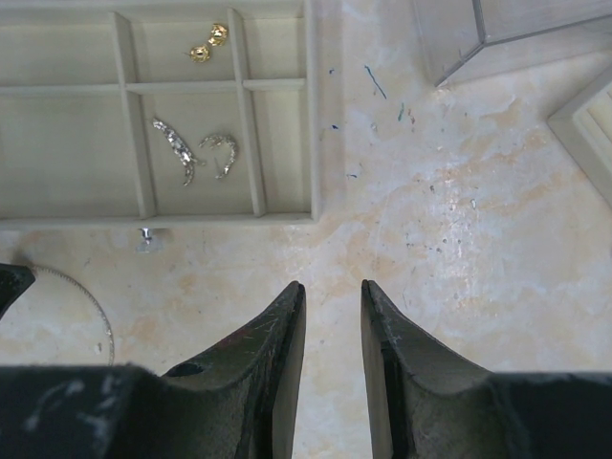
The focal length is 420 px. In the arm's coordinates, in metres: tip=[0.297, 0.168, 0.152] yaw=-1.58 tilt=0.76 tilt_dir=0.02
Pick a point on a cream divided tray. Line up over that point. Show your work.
Cream divided tray: at (63, 72)
Spot straight below the gripper: (341, 240)
Offset right in the picture ≈ -0.183 m
Offset up in the picture ≈ 0.112 m
Picture right, in the arm's axes = (cos(yaw), sin(yaw)) = (cos(-1.58), sin(-1.58)) = (-0.009, -1.000)
Picture up, in the arm's axes = (-sin(yaw), cos(yaw)) = (1.000, -0.009)
Move = offset right × picture right + offset up × picture up = -0.183 × (-0.009, -1.000) + 0.112 × (1.000, -0.009) = (0.114, 0.182) m
Target = tip + move = (0.297, 0.168) + (0.114, 0.182) = (0.411, 0.350) m
Length of the move = √(0.114² + 0.182²) = 0.215 m
Lined up already (within 0.02 m)? 0.215 ≥ 0.02, so no
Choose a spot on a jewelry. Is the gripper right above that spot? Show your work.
Jewelry: at (215, 139)
Spot straight below the gripper: (341, 240)
Offset right in the picture ≈ -0.084 m
Offset up in the picture ≈ 0.068 m
Picture right, in the arm's axes = (cos(yaw), sin(yaw)) = (cos(-1.58), sin(-1.58)) = (-0.009, -1.000)
Picture up, in the arm's axes = (-sin(yaw), cos(yaw)) = (1.000, -0.009)
Move = offset right × picture right + offset up × picture up = -0.084 × (-0.009, -1.000) + 0.068 × (1.000, -0.009) = (0.069, 0.083) m
Target = tip + move = (0.297, 0.168) + (0.069, 0.083) = (0.366, 0.251) m
Length of the move = √(0.069² + 0.083²) = 0.108 m
Lined up (within 0.02 m)? 0.108 ≥ 0.02, so no
